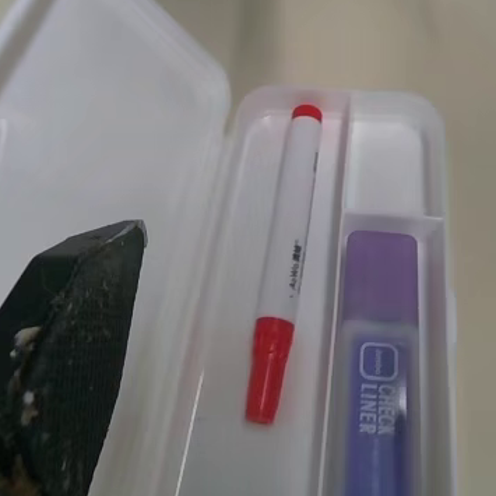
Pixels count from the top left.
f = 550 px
Comparing the red marker at pixel (x=282, y=271) and the purple highlighter at pixel (x=380, y=373), the smaller distance from the camera belongs to the purple highlighter.
The width of the red marker at pixel (x=282, y=271) is 13mm.
